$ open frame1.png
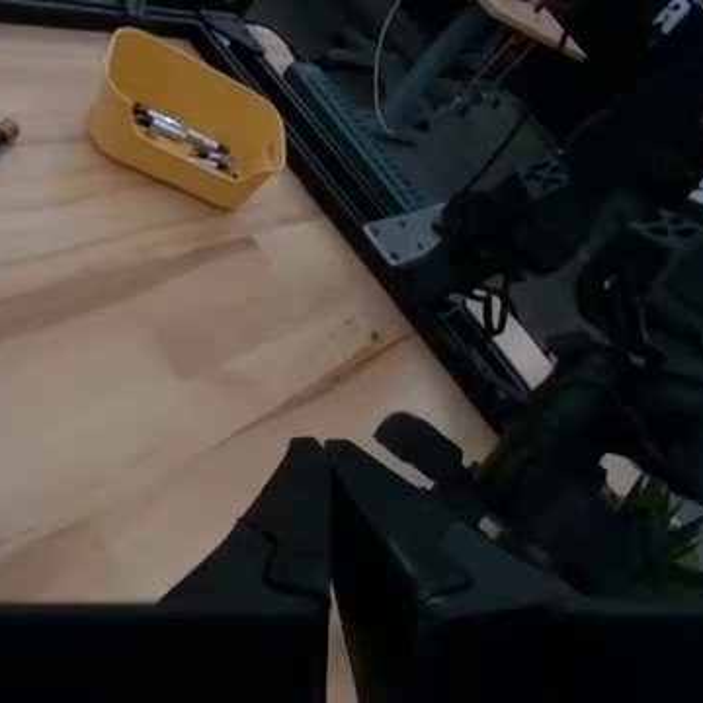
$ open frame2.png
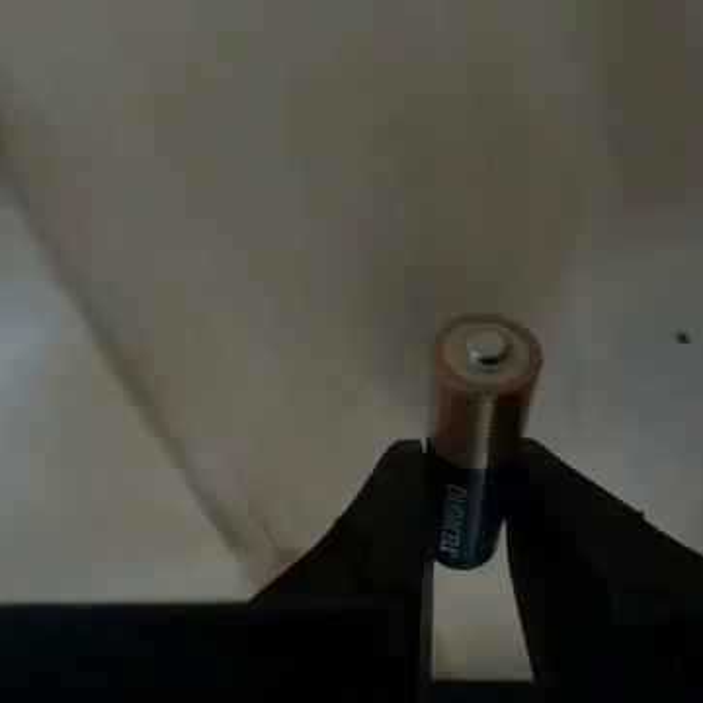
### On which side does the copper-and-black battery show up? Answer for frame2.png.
Right.

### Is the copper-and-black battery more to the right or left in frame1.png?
Left.

